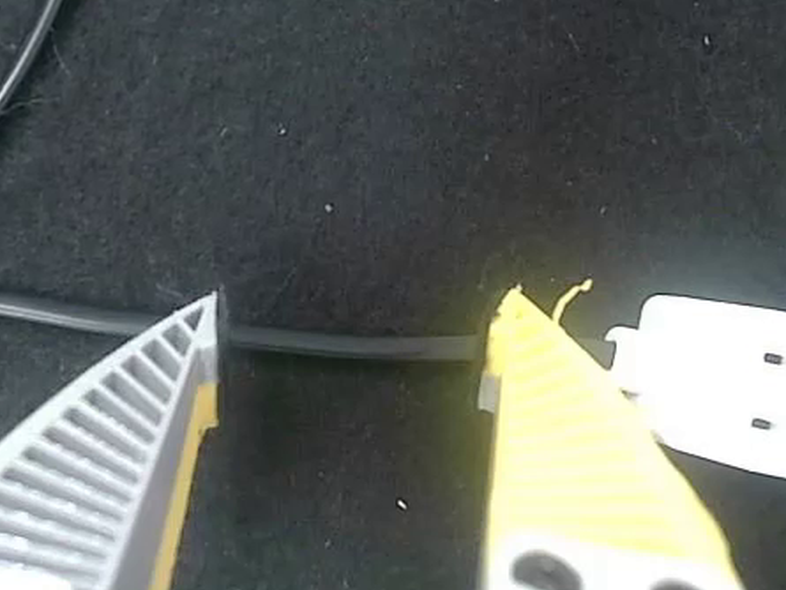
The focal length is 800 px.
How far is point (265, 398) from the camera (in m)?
0.15
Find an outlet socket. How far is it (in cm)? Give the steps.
Location: (769, 394)
Endpoints: (737, 468), (769, 310)
Span in pixels = √((769 - 737)² + (468 - 310)²) = 161 px
True span ≈ 2.9 cm
Distance = focal length × true span / span in pixels = 800 × 2.9 / 161 = 14.4 cm
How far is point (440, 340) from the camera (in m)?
0.15
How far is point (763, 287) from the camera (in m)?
0.17
